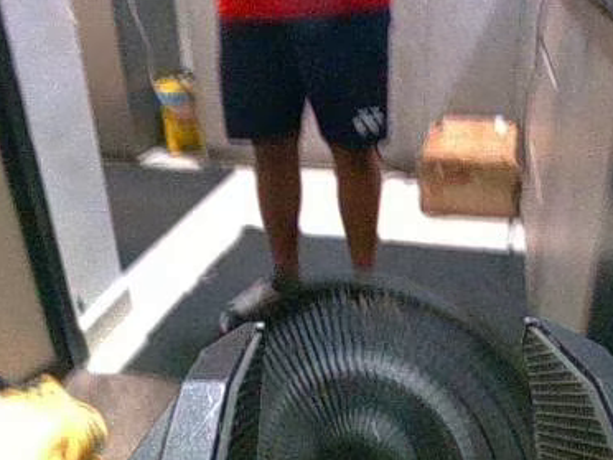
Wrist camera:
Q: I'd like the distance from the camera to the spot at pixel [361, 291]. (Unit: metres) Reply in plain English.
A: From where the picture was taken, the spot at pixel [361, 291] is about 0.528 metres away.
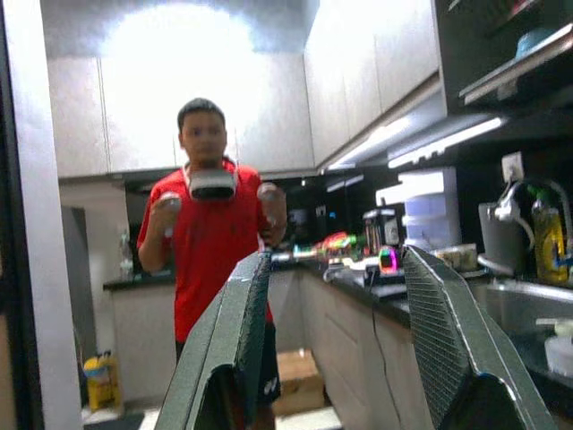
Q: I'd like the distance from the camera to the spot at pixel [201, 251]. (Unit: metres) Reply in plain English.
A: From where the picture was taken, the spot at pixel [201, 251] is about 1.136 metres away.
